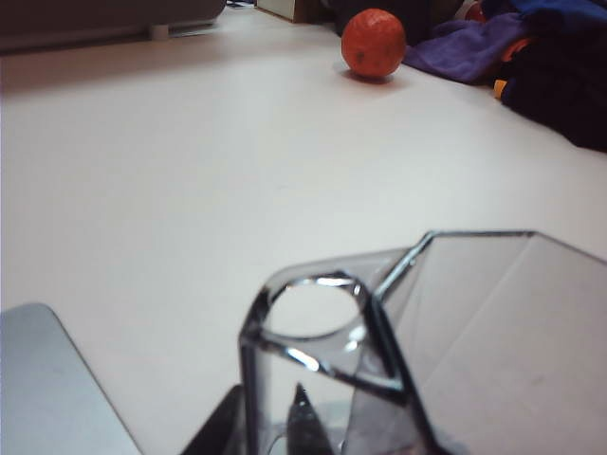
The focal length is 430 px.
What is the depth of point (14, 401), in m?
0.143
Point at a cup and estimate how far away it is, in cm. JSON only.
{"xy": [475, 342], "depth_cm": 22.2}
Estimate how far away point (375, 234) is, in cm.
28.1
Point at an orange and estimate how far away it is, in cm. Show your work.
Position in the image: (375, 43)
Endpoints: (340, 43), (405, 43)
Size in pixels = 405 - 340 = 65 px
Actual size ≈ 7.6 cm
Depth = focal length · actual size / size in pixels = 430 · 7.6 / 65 = 50.3 cm
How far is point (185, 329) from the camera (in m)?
0.202
